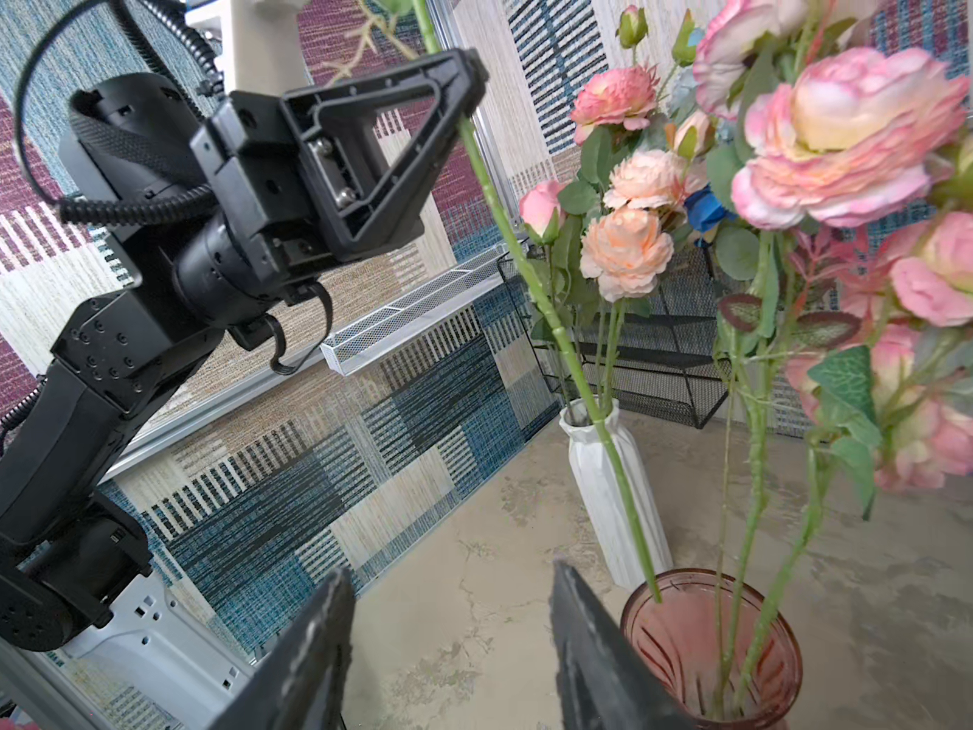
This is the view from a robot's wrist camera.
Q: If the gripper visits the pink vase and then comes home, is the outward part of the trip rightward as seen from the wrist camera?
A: yes
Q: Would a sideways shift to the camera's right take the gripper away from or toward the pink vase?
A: toward
